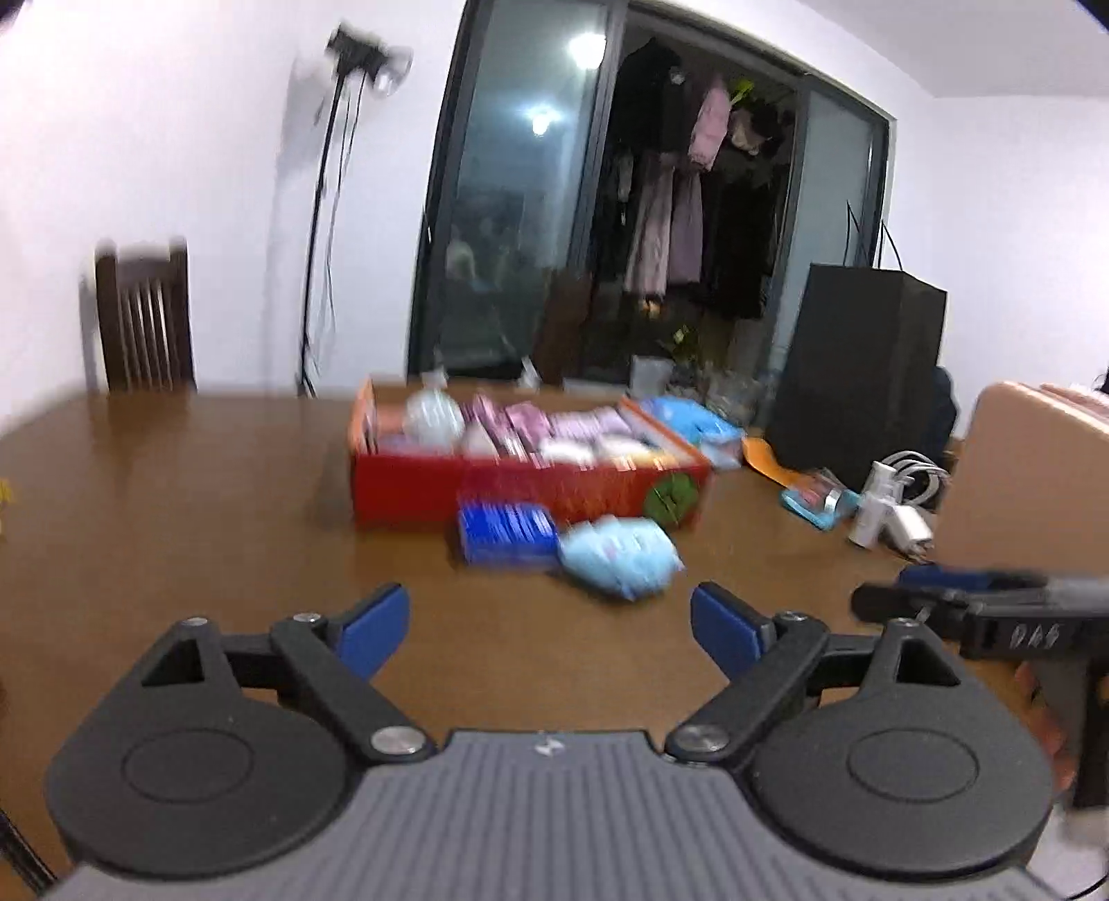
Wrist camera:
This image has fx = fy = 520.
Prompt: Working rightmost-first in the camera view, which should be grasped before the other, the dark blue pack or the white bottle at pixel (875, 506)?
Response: the white bottle

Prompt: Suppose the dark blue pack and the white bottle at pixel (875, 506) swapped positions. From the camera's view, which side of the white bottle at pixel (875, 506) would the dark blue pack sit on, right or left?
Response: right

